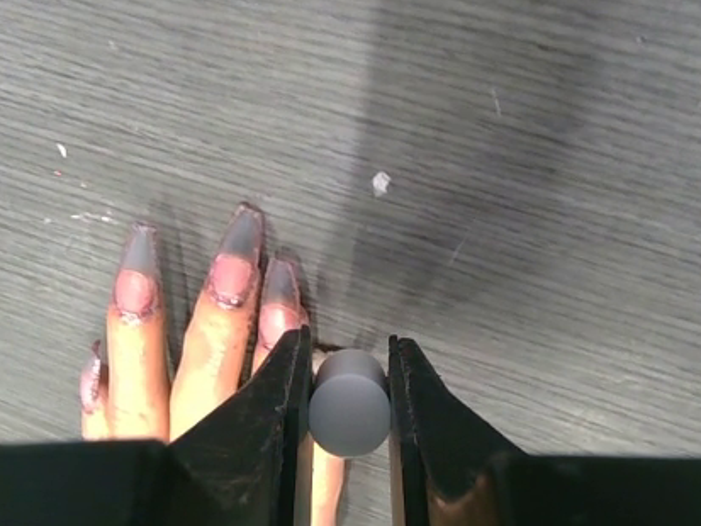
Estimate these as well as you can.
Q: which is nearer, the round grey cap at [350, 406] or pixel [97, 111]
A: the round grey cap at [350, 406]
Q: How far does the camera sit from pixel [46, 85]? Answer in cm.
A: approximately 14.8 cm
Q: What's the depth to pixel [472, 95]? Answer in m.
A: approximately 0.116 m
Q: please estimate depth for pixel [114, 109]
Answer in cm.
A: approximately 14.5 cm
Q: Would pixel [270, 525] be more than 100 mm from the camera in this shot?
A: no
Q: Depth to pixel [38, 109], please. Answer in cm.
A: approximately 15.4 cm
